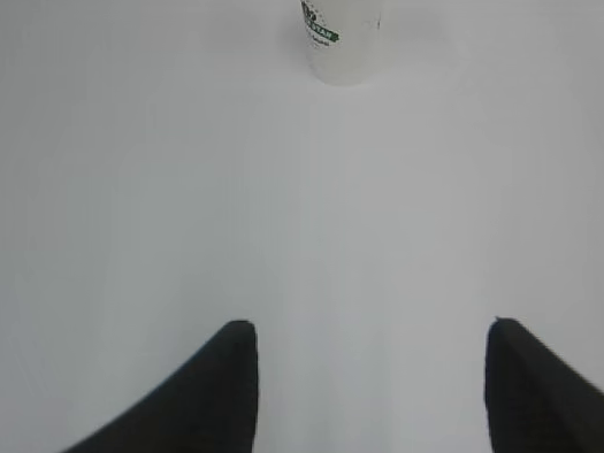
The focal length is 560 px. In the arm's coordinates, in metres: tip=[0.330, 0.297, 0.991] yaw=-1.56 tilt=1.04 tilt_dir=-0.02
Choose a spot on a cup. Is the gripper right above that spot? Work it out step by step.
Cup: pixel (342, 15)
Spot straight below the gripper: below the picture
Offset right in the picture ≈ -0.014 m
Offset up in the picture ≈ 0.372 m
Picture right, in the arm's axes = (cos(yaw), sin(yaw)) = (cos(-1.56), sin(-1.56)) = (0.011, -1.000)
Picture up, in the arm's axes = (-sin(yaw), cos(yaw)) = (1.000, 0.011)
Move = offset right · picture right + offset up · picture up = -0.014 · (0.011, -1.000) + 0.372 · (1.000, 0.011) = (0.372, 0.018) m
Target = tip + move = (0.330, 0.297) + (0.372, 0.018) = (0.702, 0.315) m
Distance to move = √(0.372² + 0.018²) = 0.372 m
Lined up (within 0.02 m)? 0.372 ≥ 0.02, so no
